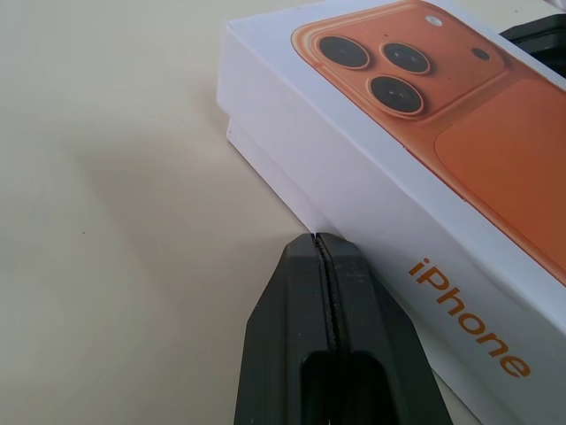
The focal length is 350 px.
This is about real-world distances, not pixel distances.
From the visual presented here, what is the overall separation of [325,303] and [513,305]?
1.39 inches

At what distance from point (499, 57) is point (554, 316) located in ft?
0.314

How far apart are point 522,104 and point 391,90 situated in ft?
0.148

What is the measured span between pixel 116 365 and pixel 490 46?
0.152 m

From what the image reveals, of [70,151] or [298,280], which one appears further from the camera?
[70,151]

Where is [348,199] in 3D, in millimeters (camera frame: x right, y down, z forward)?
(16, -4, 85)

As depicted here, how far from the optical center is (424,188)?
74 millimetres

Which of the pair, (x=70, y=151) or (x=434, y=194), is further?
(x=70, y=151)

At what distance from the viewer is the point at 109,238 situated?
9.4 centimetres

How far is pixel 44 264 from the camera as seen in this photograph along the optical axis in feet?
0.282

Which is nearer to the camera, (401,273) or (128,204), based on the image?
(401,273)

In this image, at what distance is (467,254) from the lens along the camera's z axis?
2.66 inches

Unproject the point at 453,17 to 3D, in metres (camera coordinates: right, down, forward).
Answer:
(0.064, -0.074, 0.129)

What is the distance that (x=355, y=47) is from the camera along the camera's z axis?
0.102 m

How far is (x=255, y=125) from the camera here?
0.349 feet

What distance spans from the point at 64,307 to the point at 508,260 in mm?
97

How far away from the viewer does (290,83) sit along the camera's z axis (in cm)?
8.6

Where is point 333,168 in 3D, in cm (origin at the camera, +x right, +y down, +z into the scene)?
(1.2, -1.1, 8.5)

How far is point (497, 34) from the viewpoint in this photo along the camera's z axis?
0.129 metres

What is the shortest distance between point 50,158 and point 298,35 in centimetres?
8.1

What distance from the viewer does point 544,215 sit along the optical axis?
7.6cm
